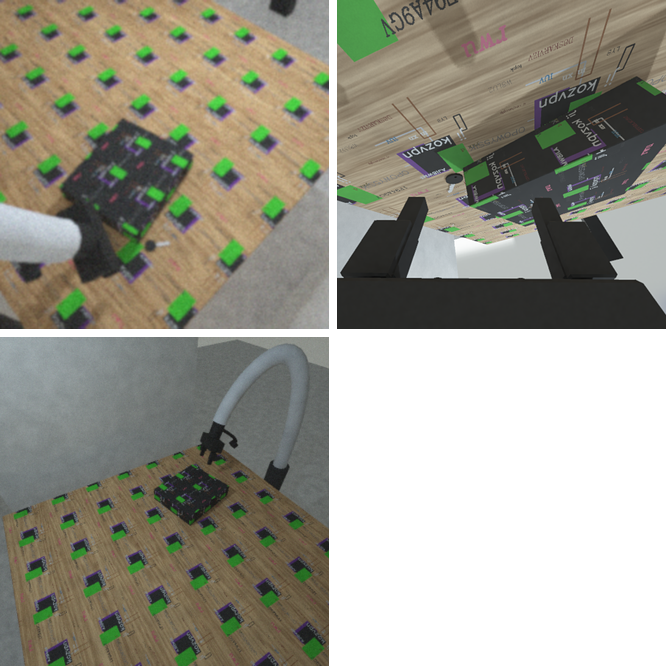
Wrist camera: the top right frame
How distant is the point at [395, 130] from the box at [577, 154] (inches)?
about 6.7 in
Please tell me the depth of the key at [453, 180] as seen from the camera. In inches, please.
about 8.8 in
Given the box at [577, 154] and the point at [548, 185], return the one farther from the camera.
the point at [548, 185]
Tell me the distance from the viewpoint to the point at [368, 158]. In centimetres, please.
about 14.5 cm
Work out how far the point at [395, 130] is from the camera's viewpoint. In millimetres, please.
about 131 mm
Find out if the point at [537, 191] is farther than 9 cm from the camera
yes
